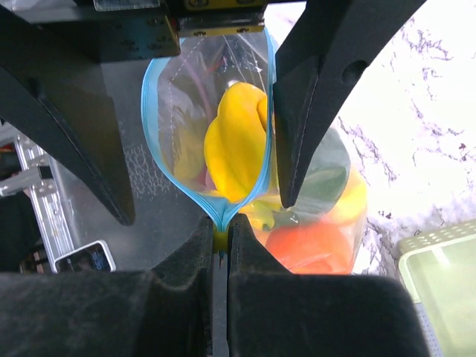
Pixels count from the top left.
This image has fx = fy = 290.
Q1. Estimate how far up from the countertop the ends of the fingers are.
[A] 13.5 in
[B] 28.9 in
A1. [A] 13.5 in

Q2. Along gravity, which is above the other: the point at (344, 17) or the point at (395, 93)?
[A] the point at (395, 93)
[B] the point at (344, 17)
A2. [B] the point at (344, 17)

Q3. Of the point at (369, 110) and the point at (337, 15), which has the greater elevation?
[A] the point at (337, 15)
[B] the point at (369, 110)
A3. [A] the point at (337, 15)

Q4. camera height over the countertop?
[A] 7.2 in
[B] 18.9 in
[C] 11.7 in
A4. [B] 18.9 in

